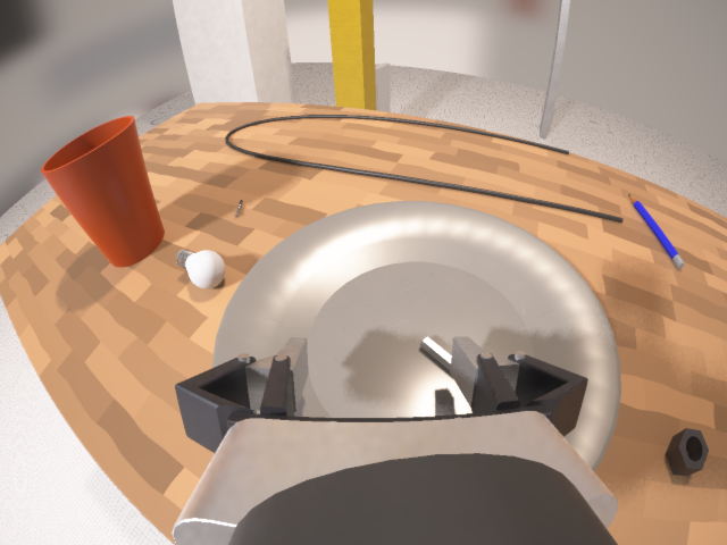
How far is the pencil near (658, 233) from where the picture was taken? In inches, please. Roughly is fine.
Approx. 10 in.

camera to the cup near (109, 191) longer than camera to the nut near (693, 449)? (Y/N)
Y.

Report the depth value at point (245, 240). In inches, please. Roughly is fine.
Approx. 11 in.

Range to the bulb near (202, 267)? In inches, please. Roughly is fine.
Approx. 8 in.

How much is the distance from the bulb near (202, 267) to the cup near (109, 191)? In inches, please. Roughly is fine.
Approx. 4 in.

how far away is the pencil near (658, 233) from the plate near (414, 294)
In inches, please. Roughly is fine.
Approx. 11 in.

